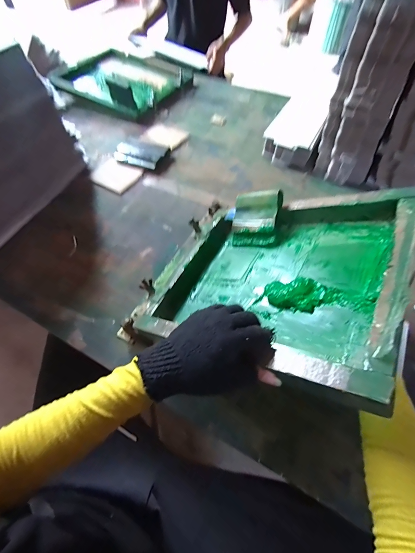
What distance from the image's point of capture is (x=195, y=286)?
0.557m

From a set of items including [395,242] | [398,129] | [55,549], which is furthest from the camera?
[398,129]

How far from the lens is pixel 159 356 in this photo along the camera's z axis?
0.326m

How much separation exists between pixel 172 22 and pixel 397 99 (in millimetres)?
1347

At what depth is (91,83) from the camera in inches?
47.08

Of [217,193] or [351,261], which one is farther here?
[217,193]

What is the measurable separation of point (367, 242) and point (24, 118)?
2.698ft

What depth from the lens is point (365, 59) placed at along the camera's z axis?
0.595 metres

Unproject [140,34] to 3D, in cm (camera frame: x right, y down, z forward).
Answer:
(-34.6, -126.0, 141.5)

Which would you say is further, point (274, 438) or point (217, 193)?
point (217, 193)

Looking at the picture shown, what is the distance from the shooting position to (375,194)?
0.454 meters

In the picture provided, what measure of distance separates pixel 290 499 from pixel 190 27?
184.9cm

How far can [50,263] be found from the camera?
0.725m

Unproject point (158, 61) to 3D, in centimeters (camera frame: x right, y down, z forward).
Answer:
(-23.9, -104.1, 131.6)

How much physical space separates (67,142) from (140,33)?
1071mm

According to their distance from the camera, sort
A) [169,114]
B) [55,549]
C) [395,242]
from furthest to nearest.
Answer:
[169,114]
[395,242]
[55,549]

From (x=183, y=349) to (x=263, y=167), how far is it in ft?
2.312

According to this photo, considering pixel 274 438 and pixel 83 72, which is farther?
pixel 83 72

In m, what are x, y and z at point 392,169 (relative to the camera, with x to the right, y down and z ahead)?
(0.499, -0.287, 0.734)

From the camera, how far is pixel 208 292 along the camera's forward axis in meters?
0.531

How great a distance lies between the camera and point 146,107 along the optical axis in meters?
1.028

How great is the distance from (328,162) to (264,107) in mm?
443

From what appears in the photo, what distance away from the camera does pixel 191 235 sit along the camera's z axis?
2.211 feet
